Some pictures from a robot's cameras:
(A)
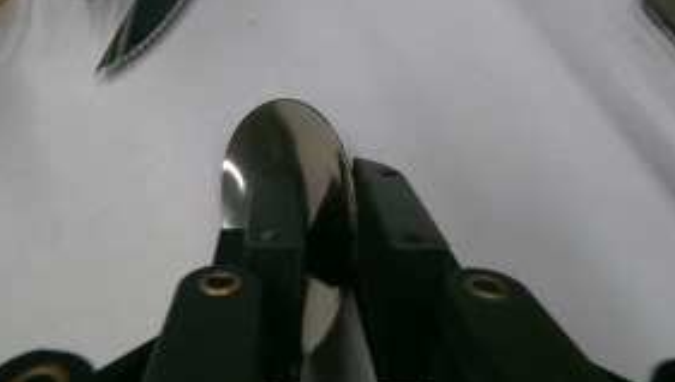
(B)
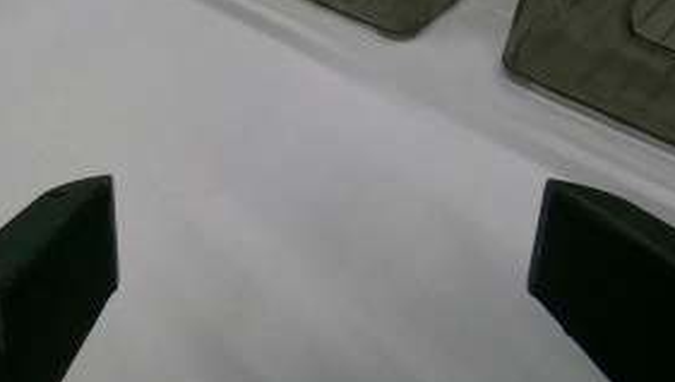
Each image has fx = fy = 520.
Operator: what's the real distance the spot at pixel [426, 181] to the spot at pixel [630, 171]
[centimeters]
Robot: 6.3 centimeters
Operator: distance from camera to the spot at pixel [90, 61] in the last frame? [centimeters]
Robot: 21.7 centimeters
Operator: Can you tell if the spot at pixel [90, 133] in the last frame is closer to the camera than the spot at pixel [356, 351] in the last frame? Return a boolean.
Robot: False
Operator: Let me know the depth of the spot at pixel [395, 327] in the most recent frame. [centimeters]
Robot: 14.1 centimeters
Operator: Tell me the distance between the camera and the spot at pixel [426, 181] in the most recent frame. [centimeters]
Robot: 17.2 centimeters
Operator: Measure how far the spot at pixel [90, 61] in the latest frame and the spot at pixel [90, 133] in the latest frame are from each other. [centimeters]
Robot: 4.8 centimeters
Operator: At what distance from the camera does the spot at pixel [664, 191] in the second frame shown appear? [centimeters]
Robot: 17.0 centimeters
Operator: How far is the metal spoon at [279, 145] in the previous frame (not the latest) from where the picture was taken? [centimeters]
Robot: 9.9 centimeters
